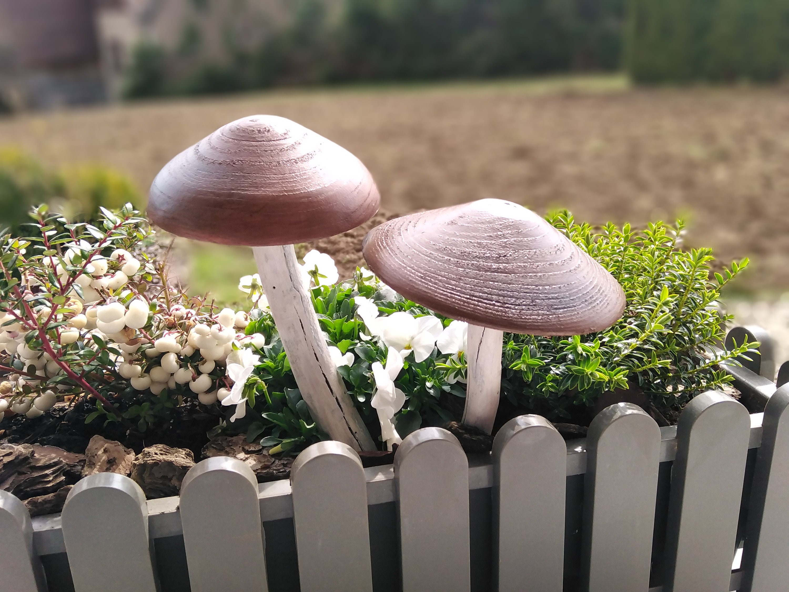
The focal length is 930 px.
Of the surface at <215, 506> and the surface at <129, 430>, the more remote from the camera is the surface at <129, 430>.
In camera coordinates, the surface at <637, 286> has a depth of 54.3 cm.
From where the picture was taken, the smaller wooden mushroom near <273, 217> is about 42.2 cm away.
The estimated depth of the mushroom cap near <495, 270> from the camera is 43.4 cm.
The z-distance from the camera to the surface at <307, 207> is 42.7 cm.
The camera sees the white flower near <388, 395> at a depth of 48.2 cm.
